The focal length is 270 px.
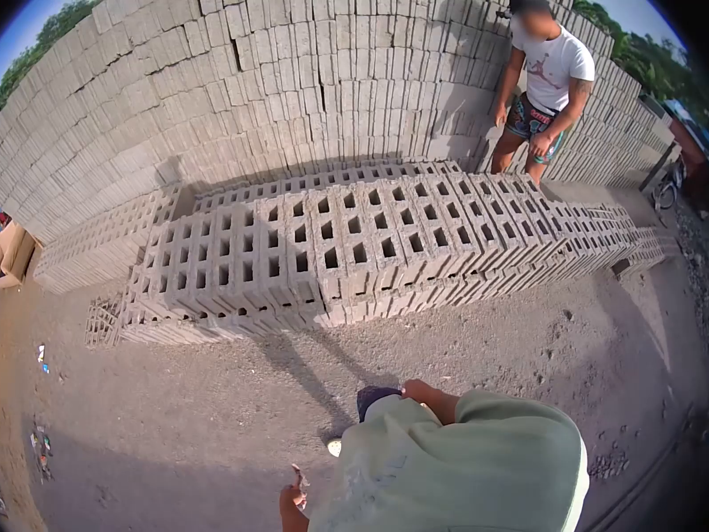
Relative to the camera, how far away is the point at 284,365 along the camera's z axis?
4.485ft

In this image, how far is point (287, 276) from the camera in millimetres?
885

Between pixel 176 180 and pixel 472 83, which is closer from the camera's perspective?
pixel 472 83

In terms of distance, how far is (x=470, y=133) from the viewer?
162.3 cm

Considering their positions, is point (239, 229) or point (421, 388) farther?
point (239, 229)

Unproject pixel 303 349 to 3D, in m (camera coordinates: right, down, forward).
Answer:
(-0.270, 0.449, 1.401)

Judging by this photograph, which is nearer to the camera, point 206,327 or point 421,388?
point 421,388

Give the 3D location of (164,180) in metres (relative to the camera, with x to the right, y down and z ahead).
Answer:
(-1.331, -0.633, 1.516)

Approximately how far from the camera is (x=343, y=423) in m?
1.216

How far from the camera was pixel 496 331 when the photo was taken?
141.6 centimetres

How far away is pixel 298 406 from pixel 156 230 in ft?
3.718

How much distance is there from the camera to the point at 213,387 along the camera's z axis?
4.251 ft

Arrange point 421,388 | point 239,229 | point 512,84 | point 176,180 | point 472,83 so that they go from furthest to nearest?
point 176,180, point 472,83, point 512,84, point 239,229, point 421,388

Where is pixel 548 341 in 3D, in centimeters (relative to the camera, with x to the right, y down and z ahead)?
(124.0, 45.4, 135.7)

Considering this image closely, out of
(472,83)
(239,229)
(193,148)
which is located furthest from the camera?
(193,148)

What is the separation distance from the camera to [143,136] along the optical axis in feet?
3.846

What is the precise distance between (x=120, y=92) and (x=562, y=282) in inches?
120.17

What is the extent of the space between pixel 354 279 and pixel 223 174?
1.361m

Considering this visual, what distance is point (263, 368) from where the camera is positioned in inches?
52.96

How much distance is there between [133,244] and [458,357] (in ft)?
7.120

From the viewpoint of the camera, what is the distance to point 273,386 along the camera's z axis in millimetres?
1311

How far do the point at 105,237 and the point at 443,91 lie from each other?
247.8 cm

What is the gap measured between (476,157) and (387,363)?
161.5cm
